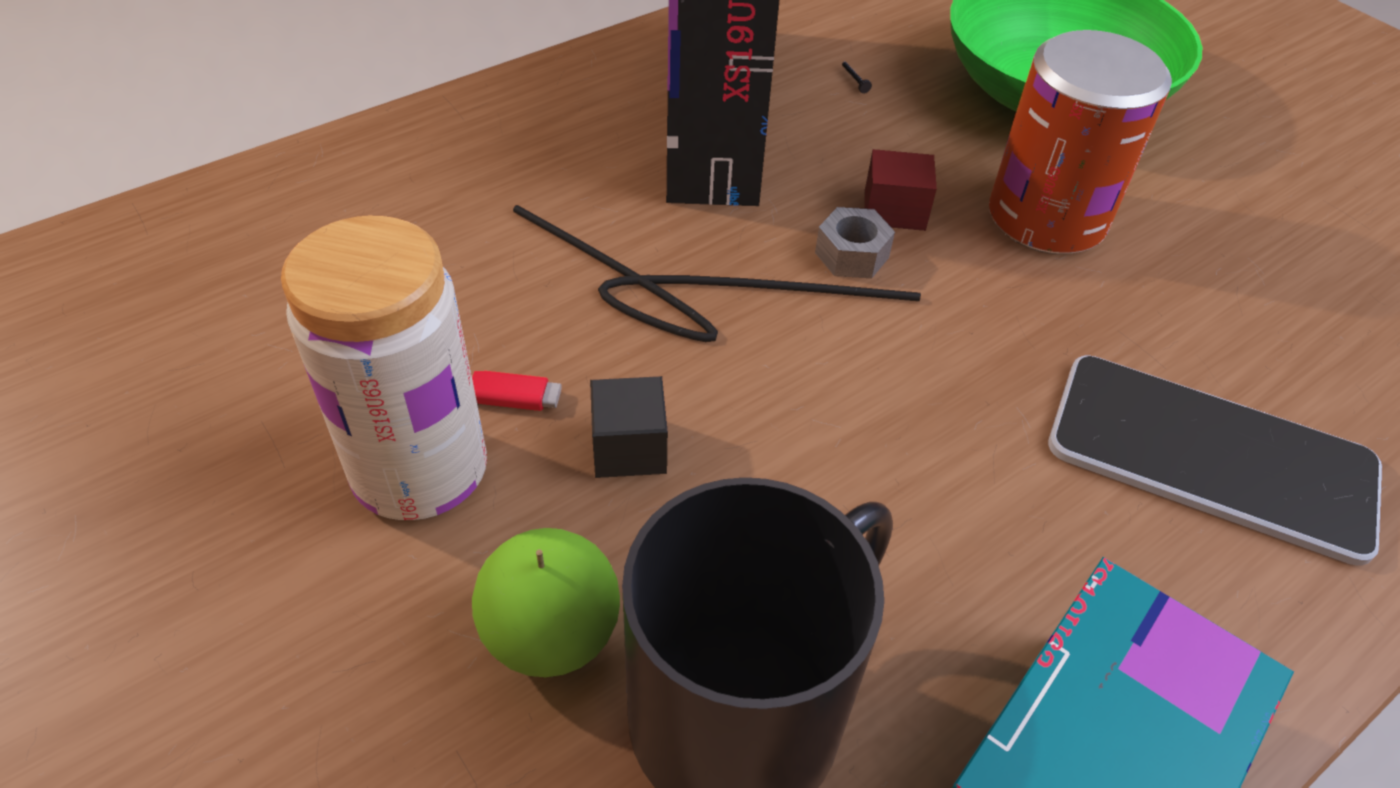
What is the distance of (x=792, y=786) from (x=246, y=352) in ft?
1.198

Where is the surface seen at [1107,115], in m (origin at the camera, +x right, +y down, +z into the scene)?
(0.216, -0.148, 0.549)

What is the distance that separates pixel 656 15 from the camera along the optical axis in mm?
793

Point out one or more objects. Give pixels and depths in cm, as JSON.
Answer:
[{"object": "mug", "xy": [749, 631], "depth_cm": 45.1}, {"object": "bolt", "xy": [862, 83], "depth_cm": 72.7}]

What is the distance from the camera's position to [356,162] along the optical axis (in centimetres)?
66.2

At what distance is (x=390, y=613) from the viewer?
45.6 centimetres

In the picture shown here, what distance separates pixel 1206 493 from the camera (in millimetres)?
504

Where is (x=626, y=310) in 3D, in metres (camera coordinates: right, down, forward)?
(-0.041, -0.047, 0.577)

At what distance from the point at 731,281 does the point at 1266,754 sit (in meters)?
0.347

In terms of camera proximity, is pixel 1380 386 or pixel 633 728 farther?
pixel 1380 386

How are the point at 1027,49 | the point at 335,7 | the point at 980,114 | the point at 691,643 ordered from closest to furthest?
the point at 691,643 < the point at 980,114 < the point at 1027,49 < the point at 335,7

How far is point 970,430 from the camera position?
0.535 m

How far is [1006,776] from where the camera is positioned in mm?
348

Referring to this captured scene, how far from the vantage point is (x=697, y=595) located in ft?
1.411

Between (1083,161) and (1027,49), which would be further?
(1027,49)

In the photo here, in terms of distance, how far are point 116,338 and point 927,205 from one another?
463 millimetres

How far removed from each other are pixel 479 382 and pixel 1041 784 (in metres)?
0.323

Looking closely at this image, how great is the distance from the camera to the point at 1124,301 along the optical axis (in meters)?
0.603
